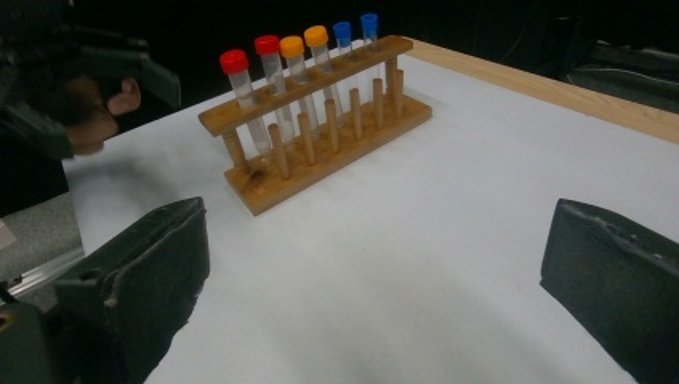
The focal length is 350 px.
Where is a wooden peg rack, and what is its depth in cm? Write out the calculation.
Position in the image: (265, 178)
Edge pixels: (232, 161), (403, 83)
Span in the image = sqrt((403 - 232)^2 + (161 - 83)^2) = 188 px
Actual span: about 20.2 cm
Distance = focal length * actual span / span in the image = 350 * 20.2 / 188 = 37.6 cm
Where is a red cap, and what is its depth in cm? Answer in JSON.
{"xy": [234, 63], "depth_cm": 28.2}
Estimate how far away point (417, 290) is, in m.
0.25
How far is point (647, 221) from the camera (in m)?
0.27
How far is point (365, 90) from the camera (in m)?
0.48
